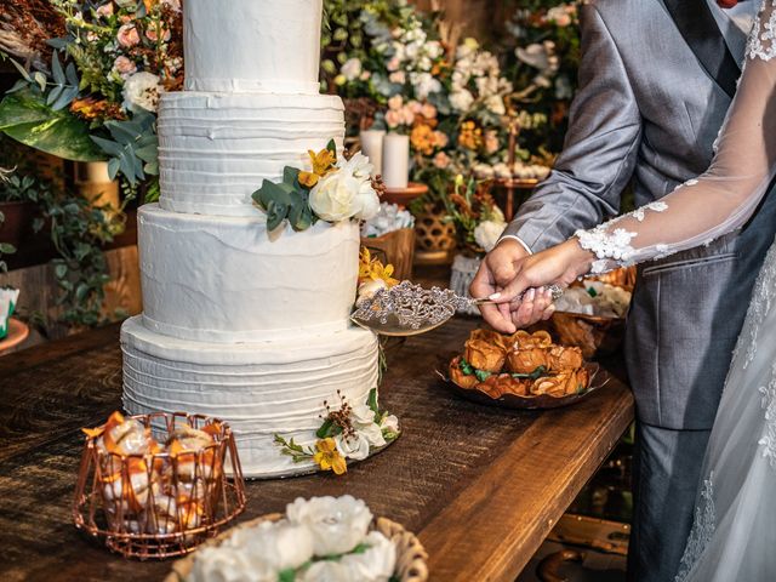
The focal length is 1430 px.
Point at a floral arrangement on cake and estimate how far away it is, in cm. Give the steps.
Location: (321, 192)
Edges: (257, 204), (378, 180)
Span in the image = √((378 − 257)² + (204 − 180)²) = 123 px
Physical span ≈ 14.3 cm
Depth = focal length × physical span / span in the image = 1430 × 14.3 / 123 = 166.3 cm
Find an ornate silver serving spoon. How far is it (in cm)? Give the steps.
Location: (414, 308)
Edges: (351, 315), (561, 291)
Span in the image = √((561 − 351)² + (315 − 291)²) = 211 px
Physical span ≈ 26.4 cm
Depth = focal length × physical span / span in the image = 1430 × 26.4 / 211 = 178.9 cm
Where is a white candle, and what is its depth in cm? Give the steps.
Location: (395, 160)
Edges: (395, 188), (397, 133)
Span in the image = √((397 − 395)² + (188 − 133)²) = 55 px
Physical span ≈ 10.9 cm
Depth = focal length × physical span / span in the image = 1430 × 10.9 / 55 = 283.4 cm
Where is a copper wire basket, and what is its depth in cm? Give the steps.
Location: (159, 491)
Edges: (73, 514), (241, 469)
Span in the image = √((241 − 73)² + (514 − 469)²) = 174 px
Physical span ≈ 18.0 cm
Depth = focal length × physical span / span in the image = 1430 × 18.0 / 174 = 147.9 cm
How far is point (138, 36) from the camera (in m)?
1.935
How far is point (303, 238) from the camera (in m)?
1.676
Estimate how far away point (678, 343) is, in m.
1.976
